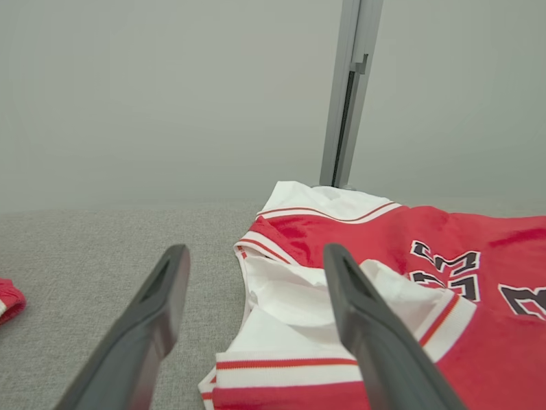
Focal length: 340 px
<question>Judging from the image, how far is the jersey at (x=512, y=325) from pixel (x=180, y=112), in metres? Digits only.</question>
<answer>0.620</answer>
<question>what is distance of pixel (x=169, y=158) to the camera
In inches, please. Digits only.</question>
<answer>27.4</answer>
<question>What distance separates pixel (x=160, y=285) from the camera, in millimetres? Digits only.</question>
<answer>86</answer>
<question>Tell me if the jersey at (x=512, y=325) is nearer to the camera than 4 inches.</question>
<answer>No.</answer>
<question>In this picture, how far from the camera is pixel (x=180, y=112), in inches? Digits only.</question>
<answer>26.0</answer>
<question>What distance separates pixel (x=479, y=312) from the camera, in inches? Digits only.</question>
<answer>7.4</answer>
